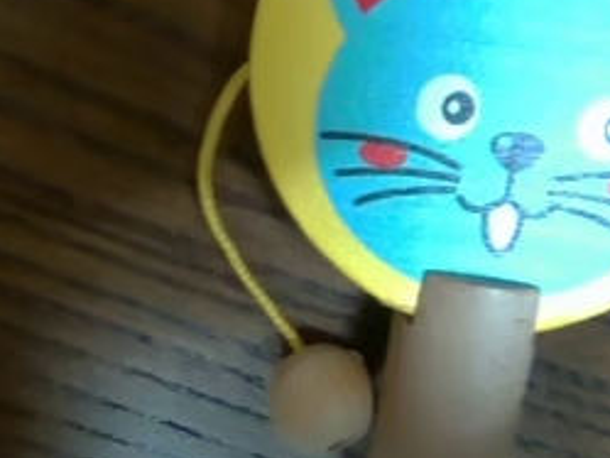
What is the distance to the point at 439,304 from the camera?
0.255ft

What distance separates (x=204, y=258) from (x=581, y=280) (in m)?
0.041

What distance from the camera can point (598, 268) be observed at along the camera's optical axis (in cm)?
7.8

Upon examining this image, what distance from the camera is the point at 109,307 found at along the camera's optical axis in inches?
3.66

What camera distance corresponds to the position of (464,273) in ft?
0.258

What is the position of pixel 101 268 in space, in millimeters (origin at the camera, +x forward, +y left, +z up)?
(92, 23, -5)

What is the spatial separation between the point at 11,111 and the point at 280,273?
34mm

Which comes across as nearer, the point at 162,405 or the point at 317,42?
the point at 317,42

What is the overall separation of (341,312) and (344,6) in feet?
0.114

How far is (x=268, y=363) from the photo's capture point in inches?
3.71

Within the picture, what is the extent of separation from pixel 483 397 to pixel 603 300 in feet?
0.051

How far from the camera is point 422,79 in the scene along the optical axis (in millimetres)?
75

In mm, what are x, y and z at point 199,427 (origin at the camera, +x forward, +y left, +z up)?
(97, 13, -25)

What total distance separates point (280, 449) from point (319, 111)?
0.044 metres

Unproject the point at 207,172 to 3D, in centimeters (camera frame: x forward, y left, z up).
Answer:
(8.7, 1.0, 0.6)

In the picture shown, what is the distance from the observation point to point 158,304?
0.304 ft

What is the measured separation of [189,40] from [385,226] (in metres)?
0.028

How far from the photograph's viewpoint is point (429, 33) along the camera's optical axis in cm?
7.4

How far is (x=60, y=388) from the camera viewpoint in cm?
9.6

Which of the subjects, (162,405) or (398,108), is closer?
(398,108)
